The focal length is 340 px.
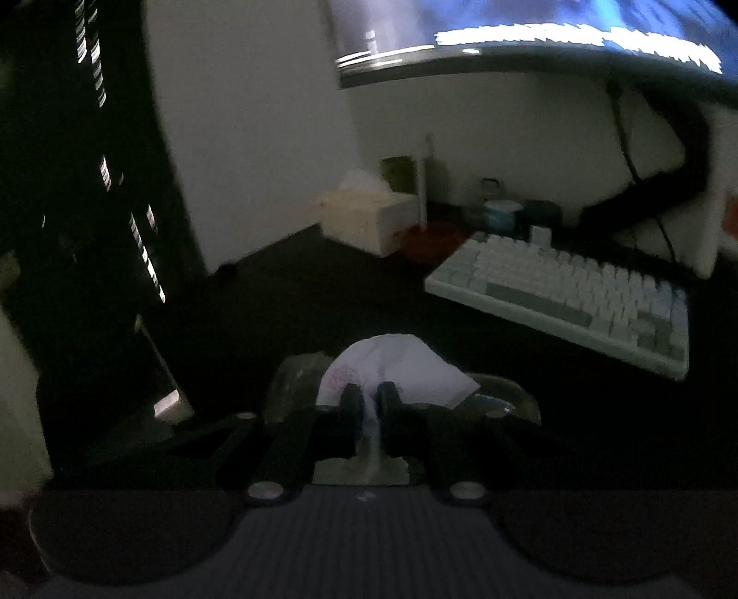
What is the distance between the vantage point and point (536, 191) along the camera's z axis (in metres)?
0.528

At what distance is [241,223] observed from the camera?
1072mm

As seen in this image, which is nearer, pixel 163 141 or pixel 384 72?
pixel 384 72

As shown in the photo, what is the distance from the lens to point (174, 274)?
3.806ft

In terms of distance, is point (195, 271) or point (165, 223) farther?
point (195, 271)

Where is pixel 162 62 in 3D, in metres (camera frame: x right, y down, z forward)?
(-0.662, -0.805, 0.790)

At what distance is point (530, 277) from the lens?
356 millimetres

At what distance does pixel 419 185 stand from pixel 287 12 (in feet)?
2.183

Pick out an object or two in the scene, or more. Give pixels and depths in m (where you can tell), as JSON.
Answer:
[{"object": "tissue box", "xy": [369, 221], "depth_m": 0.475}, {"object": "crumpled white tissue", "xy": [396, 363]}, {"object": "white keyboard", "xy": [576, 295], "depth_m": 0.317}, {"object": "container", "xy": [295, 382]}]

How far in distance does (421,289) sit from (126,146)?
1.079 metres

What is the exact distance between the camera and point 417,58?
11.95 inches

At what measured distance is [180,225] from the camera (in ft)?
3.635

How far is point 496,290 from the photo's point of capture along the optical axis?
352 mm

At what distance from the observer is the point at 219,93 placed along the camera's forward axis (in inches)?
32.89

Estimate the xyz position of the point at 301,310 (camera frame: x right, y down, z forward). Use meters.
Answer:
(-0.072, 0.005, 0.408)

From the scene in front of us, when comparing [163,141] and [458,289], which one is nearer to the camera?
[458,289]

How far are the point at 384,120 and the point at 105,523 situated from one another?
2.562ft

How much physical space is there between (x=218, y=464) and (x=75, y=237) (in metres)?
1.222
